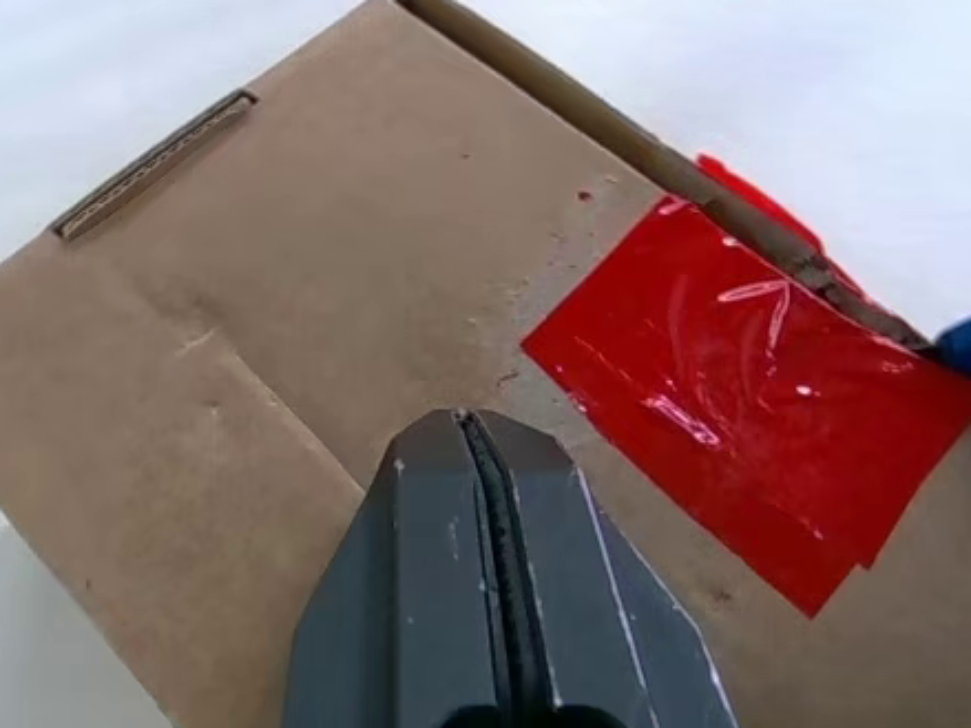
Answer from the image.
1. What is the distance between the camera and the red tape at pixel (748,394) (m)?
The red tape at pixel (748,394) has a depth from the camera of 0.109 m.
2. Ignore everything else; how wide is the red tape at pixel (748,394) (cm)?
A gripper closing on the red tape at pixel (748,394) needs an opening of about 4.8 cm.
